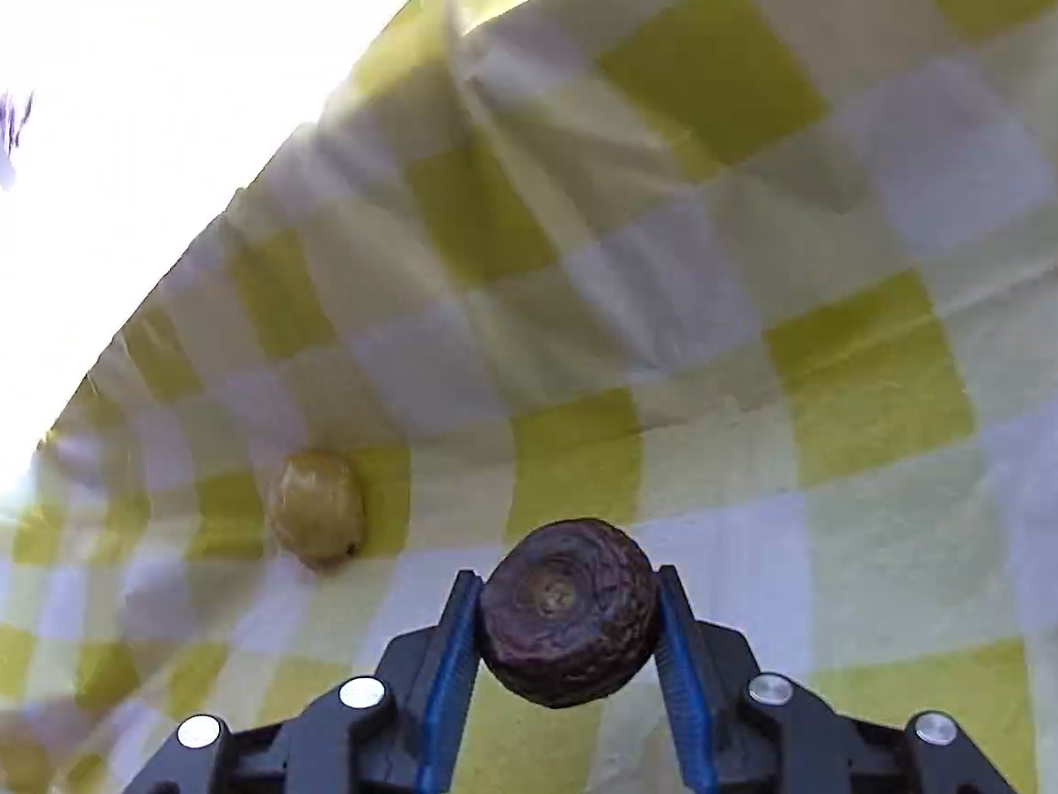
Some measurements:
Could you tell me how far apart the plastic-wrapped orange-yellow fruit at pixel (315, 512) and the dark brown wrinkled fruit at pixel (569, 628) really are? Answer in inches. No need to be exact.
8
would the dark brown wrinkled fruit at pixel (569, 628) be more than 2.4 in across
no
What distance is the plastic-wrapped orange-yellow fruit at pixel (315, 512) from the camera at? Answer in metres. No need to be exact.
0.26
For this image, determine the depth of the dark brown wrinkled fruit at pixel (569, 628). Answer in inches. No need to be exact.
4
